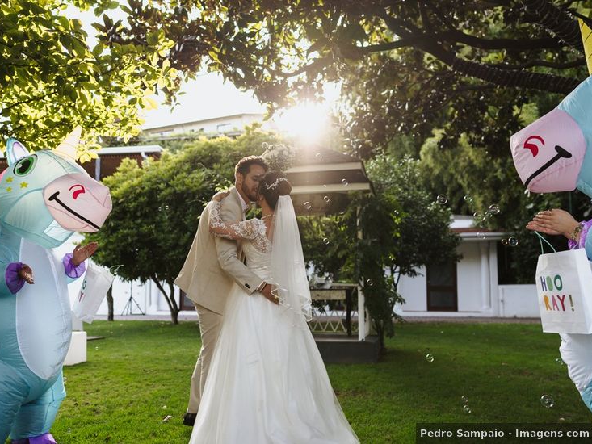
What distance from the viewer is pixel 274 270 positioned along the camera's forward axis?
419 cm

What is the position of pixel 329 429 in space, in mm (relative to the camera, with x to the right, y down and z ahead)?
(230, 1410, 3854)

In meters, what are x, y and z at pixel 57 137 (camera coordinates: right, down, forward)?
(-2.48, -0.88, 5.82)

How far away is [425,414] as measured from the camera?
5.51 meters

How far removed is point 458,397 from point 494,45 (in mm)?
3917

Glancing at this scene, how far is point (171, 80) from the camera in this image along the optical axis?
5420 mm

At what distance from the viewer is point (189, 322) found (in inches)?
714

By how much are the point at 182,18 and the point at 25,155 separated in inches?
103

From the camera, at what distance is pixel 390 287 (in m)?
9.17

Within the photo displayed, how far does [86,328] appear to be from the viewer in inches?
620

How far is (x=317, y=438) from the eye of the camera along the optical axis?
371 cm

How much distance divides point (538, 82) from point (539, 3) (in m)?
1.48

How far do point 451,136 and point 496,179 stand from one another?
10.7 m

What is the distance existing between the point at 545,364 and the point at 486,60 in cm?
497

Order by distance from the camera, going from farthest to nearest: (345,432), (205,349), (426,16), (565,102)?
(426,16) → (205,349) → (345,432) → (565,102)

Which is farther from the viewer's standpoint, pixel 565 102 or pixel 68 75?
pixel 68 75

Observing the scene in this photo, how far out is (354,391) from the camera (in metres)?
6.61

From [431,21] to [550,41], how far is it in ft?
4.67

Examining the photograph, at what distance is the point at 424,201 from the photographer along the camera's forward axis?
17798mm

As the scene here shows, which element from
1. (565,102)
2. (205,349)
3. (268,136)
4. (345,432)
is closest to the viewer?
(565,102)

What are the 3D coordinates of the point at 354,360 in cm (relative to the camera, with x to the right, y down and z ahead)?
(88, 211, 865)

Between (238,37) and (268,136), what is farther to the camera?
(268,136)

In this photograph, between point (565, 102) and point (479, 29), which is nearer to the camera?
point (565, 102)
